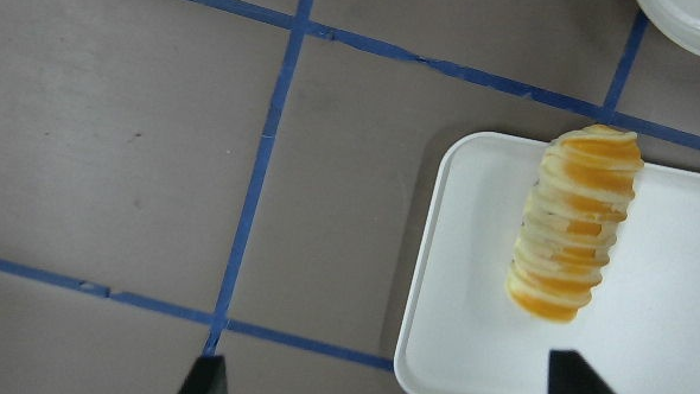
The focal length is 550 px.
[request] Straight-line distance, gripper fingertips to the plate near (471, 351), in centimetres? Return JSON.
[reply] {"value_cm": 31.7}
